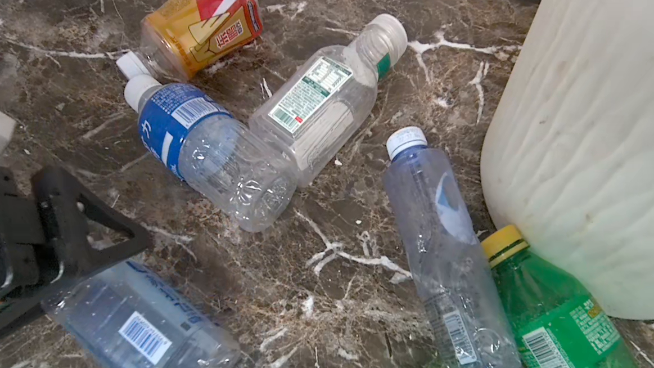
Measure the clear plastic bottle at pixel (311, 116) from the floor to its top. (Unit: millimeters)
About 61mm
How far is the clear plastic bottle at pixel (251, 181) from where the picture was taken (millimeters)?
About 269mm
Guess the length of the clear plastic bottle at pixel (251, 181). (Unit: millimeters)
About 166mm
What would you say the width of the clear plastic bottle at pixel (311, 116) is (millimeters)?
About 65mm
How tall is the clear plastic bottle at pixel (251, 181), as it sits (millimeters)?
About 65mm
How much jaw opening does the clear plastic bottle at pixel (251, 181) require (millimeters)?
About 59mm
